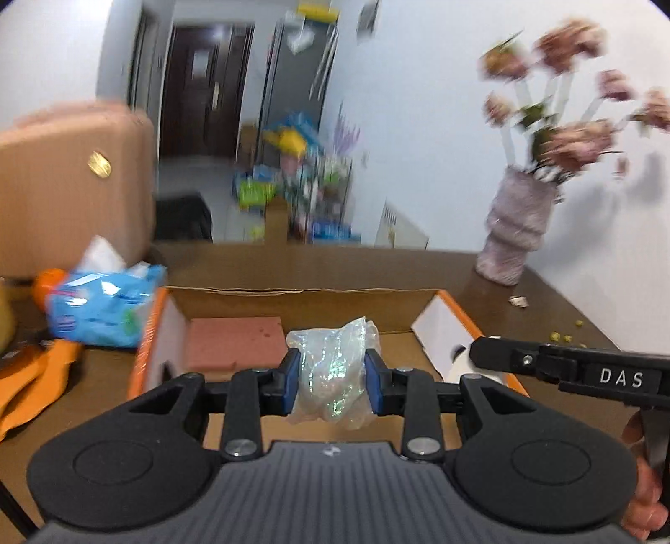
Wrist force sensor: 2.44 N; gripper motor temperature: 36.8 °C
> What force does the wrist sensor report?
The wrist sensor reports a force of 2.44 N.
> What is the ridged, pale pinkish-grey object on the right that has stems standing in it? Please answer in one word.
Vase
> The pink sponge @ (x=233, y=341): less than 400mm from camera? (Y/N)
Y.
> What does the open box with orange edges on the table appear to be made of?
Cardboard
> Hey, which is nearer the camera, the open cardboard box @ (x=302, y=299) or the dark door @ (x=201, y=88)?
open cardboard box
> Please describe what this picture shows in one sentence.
A black gripper holds a crumpled, shiny, translucent item above an open box on a brown table, with a vase of flowers to the right and a dark door in the background.
